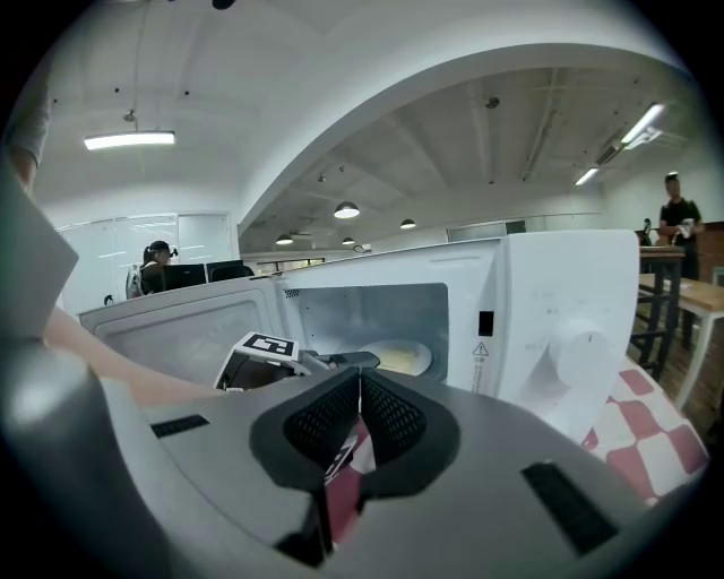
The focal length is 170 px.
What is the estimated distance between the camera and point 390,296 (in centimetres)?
46.3

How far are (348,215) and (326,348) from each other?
11.004 ft

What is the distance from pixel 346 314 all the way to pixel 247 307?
0.264 m

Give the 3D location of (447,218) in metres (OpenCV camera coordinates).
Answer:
(2.461, -2.035, 4.542)

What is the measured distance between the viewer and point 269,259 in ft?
17.450

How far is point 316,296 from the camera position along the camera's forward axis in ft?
1.260

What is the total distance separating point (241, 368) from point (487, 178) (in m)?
5.458

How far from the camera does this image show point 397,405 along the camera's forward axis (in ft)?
0.232

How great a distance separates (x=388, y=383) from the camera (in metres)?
0.082

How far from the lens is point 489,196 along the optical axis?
370.3 cm

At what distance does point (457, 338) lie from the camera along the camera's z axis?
14.0 cm

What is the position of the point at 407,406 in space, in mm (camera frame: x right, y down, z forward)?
(19, 53, 65)

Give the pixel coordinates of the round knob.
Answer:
[583, 351]

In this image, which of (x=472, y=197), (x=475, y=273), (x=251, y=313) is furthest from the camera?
(x=472, y=197)

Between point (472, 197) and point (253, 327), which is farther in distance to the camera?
point (472, 197)

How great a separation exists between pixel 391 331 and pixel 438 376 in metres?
0.227

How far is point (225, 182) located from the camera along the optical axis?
95.13 inches

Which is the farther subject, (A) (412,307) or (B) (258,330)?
(A) (412,307)

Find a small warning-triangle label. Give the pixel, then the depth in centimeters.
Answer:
(481, 348), 12.8 centimeters
